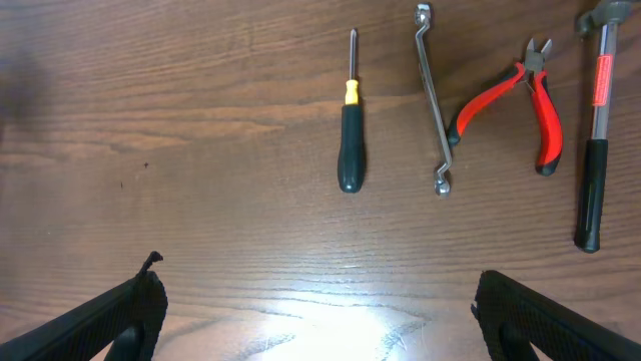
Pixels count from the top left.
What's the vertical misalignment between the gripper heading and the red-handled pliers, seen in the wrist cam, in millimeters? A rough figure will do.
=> 45 mm up.
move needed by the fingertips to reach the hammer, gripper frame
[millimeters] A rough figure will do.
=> 200 mm to the right, 76 mm up and 179 mm forward.
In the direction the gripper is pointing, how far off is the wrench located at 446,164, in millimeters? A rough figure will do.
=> 177 mm.
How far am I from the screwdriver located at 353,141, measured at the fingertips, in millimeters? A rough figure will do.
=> 198 mm.
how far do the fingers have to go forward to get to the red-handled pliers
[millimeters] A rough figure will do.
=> 195 mm.
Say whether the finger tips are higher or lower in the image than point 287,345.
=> Higher.
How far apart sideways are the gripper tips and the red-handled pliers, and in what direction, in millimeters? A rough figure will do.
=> 164 mm to the right.
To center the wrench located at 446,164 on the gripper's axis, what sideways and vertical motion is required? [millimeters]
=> 105 mm to the right and 29 mm down.
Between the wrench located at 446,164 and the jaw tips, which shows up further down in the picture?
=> The jaw tips.
